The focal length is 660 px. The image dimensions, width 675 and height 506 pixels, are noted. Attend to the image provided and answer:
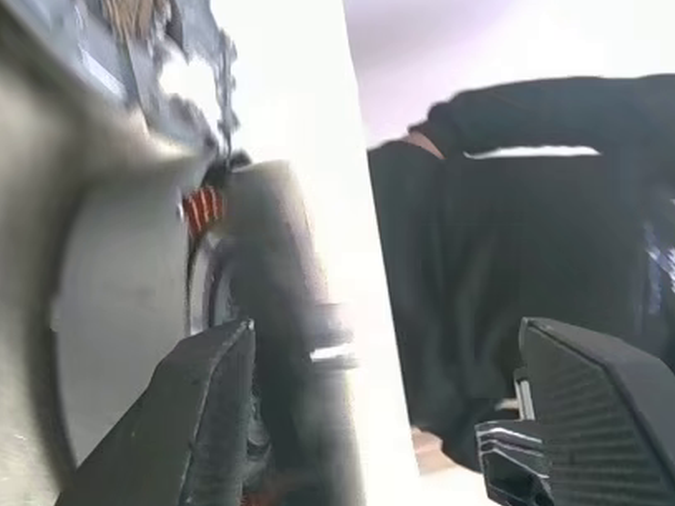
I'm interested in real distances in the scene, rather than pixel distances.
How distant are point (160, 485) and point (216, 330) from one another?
0.101 feet

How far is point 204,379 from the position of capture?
7.6cm

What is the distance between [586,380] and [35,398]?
0.094 metres

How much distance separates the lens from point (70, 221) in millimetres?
136

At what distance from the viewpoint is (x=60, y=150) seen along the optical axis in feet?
0.452

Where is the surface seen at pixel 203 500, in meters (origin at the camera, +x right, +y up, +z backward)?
(-0.014, -0.026, -0.068)

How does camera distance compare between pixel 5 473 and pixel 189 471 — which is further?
pixel 5 473

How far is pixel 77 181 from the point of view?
141mm

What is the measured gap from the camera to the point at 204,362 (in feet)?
0.262

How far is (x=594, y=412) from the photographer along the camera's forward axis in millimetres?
80

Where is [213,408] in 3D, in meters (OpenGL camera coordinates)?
(-0.015, -0.018, -0.076)

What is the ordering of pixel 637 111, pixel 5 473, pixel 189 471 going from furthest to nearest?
1. pixel 637 111
2. pixel 5 473
3. pixel 189 471

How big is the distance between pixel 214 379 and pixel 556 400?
1.93 inches

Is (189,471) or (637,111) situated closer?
(189,471)

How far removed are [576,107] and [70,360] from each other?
948 millimetres

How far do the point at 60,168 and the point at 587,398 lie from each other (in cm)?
11.1

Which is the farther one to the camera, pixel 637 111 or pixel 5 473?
pixel 637 111

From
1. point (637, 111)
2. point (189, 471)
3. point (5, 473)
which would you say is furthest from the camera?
point (637, 111)

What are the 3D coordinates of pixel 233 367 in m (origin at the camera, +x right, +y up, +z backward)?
(-0.014, -0.015, -0.087)

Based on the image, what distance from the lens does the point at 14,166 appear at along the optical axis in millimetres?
123

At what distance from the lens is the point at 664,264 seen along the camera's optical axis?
0.844 metres

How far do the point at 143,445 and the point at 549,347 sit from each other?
0.058 m

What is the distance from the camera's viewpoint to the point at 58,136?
5.44 inches
